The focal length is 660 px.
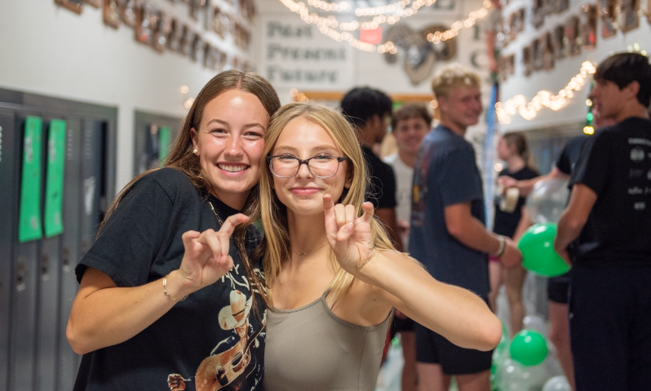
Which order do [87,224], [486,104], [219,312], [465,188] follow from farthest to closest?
[486,104], [87,224], [465,188], [219,312]

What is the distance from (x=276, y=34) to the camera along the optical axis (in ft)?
35.9

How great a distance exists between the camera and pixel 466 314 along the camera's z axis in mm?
1398

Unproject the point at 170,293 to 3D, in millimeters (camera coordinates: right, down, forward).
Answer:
(-311, 196, 1316)

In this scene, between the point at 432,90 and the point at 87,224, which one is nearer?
the point at 432,90

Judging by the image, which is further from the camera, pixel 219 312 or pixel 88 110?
pixel 88 110

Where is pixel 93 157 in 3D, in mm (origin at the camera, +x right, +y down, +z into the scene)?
(-1620, -262, 4577)

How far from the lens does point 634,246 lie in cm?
279

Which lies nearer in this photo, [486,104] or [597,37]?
[597,37]

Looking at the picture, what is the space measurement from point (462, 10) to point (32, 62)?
8283 millimetres

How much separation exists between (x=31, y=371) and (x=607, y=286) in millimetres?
3004

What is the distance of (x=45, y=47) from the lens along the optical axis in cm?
391

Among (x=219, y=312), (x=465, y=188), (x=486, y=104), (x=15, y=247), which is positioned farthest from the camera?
(x=486, y=104)

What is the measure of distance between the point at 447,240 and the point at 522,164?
10.7ft

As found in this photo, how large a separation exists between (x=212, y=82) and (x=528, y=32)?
6794 millimetres

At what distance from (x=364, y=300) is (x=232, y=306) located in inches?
12.5

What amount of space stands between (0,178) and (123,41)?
7.91 ft

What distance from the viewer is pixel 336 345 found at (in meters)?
1.60

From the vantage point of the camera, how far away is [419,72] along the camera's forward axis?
1092cm

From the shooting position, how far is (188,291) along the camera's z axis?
1315 mm

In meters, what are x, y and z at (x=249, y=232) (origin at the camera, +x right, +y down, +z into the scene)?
(-0.21, 0.10, 1.81)

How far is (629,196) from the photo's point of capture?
2.80 m

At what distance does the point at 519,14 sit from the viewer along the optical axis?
320 inches
